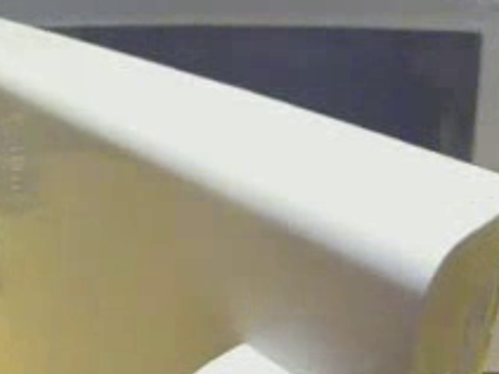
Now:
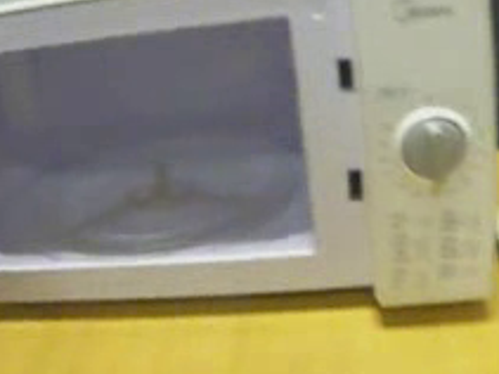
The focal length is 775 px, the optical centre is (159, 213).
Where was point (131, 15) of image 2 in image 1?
[274, 2]
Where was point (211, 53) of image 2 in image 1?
[364, 62]
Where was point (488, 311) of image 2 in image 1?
out of view
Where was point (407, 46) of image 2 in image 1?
out of view
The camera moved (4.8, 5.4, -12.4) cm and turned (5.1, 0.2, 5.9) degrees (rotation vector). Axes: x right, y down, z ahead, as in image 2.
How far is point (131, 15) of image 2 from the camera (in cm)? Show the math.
In image 1: (274, 2)
Lens distortion: too large to triangulate
Depth ≈ 40.2 cm
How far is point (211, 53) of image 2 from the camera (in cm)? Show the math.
In image 1: (364, 62)
Lens distortion: too large to triangulate
Depth ≈ 42.2 cm
